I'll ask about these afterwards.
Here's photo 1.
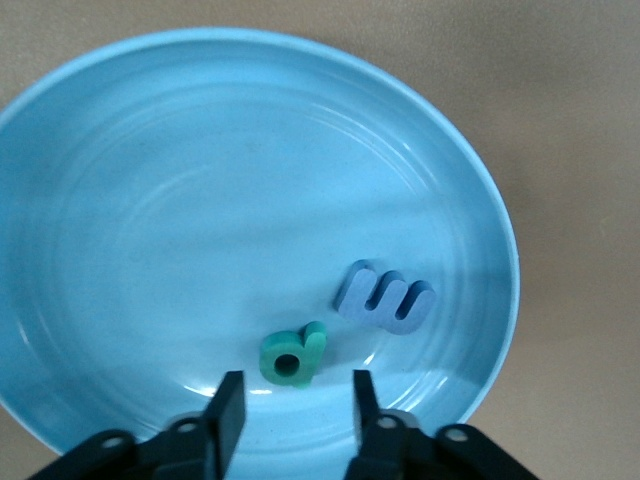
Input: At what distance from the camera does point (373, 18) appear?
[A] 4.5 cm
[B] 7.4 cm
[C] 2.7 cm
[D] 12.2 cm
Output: D
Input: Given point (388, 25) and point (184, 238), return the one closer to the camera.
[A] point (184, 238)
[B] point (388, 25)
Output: B
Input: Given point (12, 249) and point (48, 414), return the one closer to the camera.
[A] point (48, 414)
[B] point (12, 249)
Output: B
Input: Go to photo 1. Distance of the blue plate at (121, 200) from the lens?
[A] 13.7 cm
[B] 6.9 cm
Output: A
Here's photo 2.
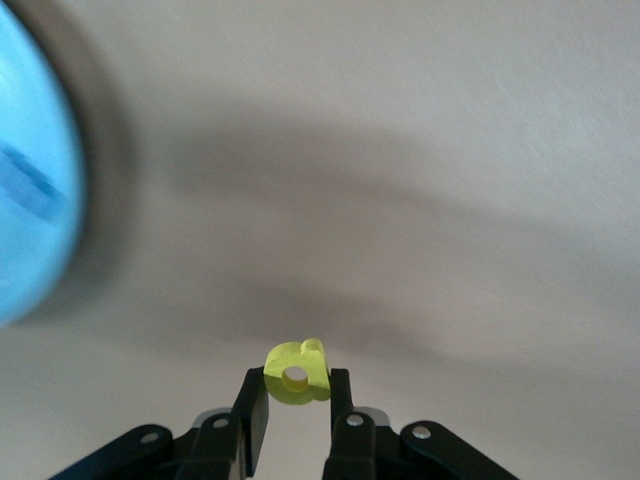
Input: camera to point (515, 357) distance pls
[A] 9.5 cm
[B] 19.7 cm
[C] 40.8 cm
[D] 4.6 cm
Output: B
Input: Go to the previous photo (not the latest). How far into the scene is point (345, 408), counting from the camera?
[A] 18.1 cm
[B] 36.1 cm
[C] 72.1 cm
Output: A
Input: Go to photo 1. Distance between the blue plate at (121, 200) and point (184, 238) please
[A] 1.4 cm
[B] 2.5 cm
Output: B
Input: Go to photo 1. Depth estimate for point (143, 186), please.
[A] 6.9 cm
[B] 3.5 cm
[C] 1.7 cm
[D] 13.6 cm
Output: D
